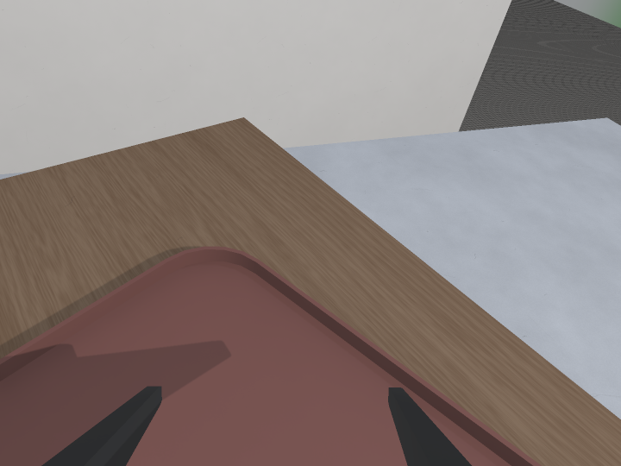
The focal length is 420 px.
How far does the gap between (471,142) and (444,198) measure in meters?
0.109

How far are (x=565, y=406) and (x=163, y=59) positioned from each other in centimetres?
50.9

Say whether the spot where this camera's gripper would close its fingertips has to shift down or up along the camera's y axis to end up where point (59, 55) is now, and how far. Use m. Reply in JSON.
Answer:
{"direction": "up", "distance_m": 0.246}

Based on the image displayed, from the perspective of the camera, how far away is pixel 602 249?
314mm

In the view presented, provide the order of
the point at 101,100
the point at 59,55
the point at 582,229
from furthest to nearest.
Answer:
the point at 101,100
the point at 59,55
the point at 582,229

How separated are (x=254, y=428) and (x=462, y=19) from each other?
0.625 m

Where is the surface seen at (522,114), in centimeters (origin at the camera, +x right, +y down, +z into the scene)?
(116.2, -65.1, 229.9)

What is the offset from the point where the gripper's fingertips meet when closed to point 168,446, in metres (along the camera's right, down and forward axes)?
(-0.048, 0.036, 0.037)

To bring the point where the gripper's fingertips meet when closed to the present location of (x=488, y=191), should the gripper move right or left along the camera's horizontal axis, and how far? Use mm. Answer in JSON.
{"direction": "right", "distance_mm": 162}

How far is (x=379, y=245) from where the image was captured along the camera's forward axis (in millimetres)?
286

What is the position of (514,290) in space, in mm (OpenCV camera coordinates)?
(132, 37, 272)

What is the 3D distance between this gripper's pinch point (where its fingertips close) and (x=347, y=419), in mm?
69

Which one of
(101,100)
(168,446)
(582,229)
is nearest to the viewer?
(168,446)

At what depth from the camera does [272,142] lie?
0.365 meters

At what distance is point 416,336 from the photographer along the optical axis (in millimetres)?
234

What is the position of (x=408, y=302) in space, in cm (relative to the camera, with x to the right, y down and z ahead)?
(5.9, 4.2, 25.2)

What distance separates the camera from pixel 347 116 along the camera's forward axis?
64.7 cm

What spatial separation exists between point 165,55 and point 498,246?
1.389 ft

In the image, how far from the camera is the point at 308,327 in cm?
22.7

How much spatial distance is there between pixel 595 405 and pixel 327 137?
0.518 metres

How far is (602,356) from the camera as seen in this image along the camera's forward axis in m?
0.242

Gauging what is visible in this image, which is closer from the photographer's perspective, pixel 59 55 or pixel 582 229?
pixel 582 229

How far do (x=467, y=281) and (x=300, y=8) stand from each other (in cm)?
40.6

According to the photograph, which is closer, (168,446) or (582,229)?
(168,446)

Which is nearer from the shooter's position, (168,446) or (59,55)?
(168,446)

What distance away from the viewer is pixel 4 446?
0.550 feet

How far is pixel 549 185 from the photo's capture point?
0.372 metres
